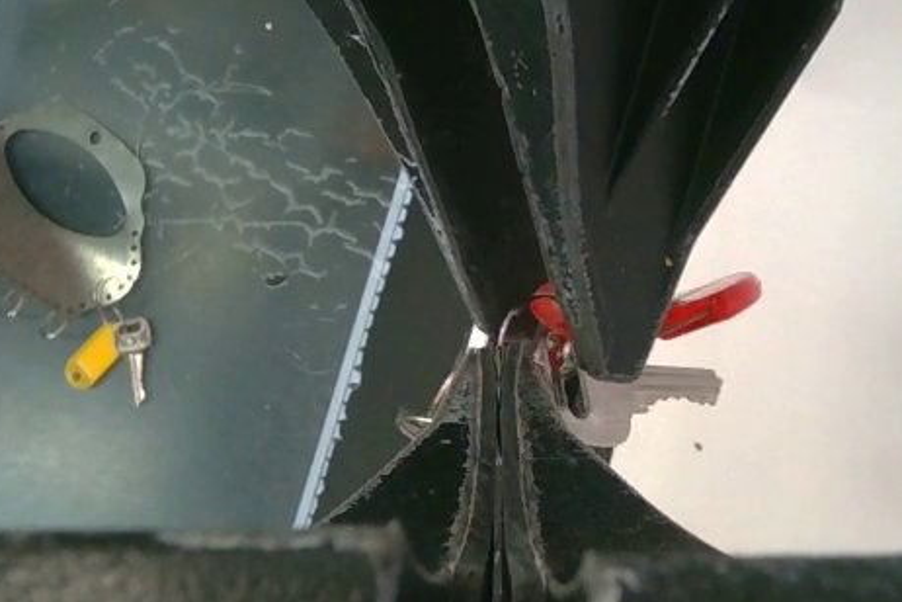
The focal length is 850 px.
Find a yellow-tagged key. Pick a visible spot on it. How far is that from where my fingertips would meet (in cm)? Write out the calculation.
Where the fingertips would meet: pixel (500, 373), depth ≈ 14.9 cm
Yellow-tagged key: pixel (96, 354), depth ≈ 52.3 cm
Ahead = object depth − fingertip depth = 52.3 − 14.9 = 37.4 cm
Right of the fingertips ≈ -25.6 cm
Down from the fingertips ≈ 3.1 cm
Straight-line distance = √(ahead² + right² + down²) = √(37.4² + (-25.6)² + 3.1²) = 45.4 cm
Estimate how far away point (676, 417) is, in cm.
45.4
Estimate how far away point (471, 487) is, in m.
0.088
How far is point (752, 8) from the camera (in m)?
0.142
